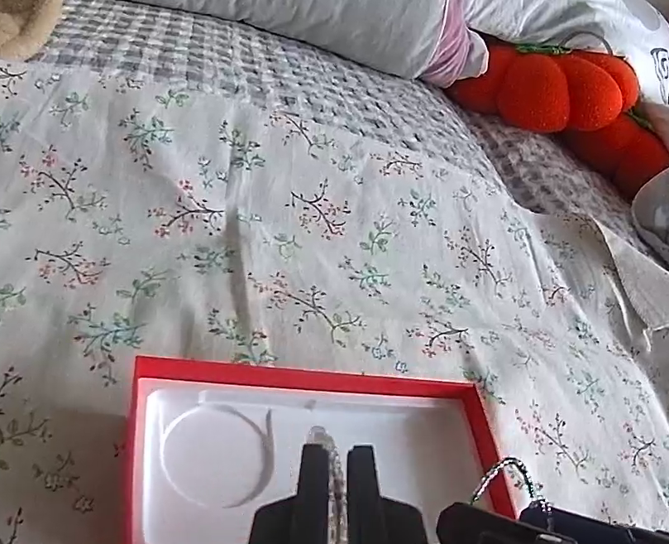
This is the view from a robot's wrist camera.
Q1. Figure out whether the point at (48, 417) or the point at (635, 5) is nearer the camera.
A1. point at (48, 417)

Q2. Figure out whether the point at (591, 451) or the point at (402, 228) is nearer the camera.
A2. point at (591, 451)

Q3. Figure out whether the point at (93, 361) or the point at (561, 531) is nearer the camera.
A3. point at (561, 531)

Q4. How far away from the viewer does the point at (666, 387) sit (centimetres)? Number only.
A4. 46.5

